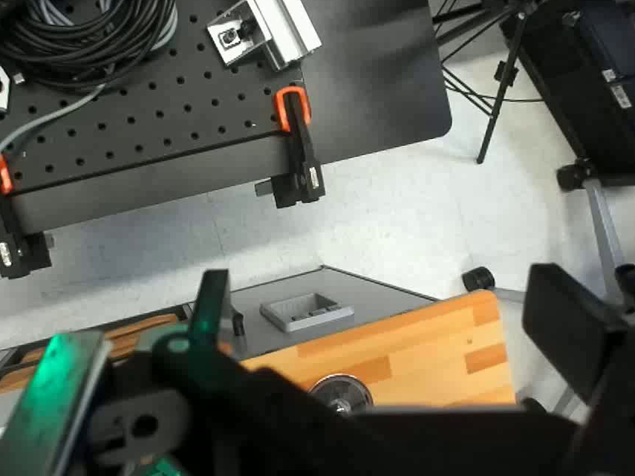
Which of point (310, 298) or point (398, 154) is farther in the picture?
point (398, 154)

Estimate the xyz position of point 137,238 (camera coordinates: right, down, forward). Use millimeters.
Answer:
(-394, 2, 1177)

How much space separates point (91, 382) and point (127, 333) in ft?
3.352

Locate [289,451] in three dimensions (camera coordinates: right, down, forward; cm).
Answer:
(-0.4, 3.2, 8.2)

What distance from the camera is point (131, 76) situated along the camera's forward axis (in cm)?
46.8

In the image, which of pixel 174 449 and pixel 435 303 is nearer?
pixel 174 449

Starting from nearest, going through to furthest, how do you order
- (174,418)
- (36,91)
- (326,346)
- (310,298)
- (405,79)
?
1. (174,418)
2. (36,91)
3. (405,79)
4. (326,346)
5. (310,298)

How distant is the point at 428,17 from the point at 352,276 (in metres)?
0.630

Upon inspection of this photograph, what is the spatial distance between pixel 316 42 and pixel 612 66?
1072 millimetres

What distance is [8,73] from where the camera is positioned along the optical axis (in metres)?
0.436

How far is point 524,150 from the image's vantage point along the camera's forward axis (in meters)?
1.455

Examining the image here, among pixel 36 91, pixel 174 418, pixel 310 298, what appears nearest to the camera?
pixel 174 418

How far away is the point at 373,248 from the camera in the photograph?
1.338 meters

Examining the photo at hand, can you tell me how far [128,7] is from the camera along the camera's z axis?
1.470ft

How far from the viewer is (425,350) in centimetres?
72.9

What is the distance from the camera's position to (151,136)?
0.476m

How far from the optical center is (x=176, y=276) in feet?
3.955

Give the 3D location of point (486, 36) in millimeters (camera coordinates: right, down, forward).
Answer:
(427, -512, 1402)

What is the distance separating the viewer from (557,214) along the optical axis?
1495 millimetres

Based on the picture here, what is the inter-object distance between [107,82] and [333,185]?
2.872ft

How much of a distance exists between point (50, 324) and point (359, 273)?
27.73 inches

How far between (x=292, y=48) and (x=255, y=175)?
0.120 meters
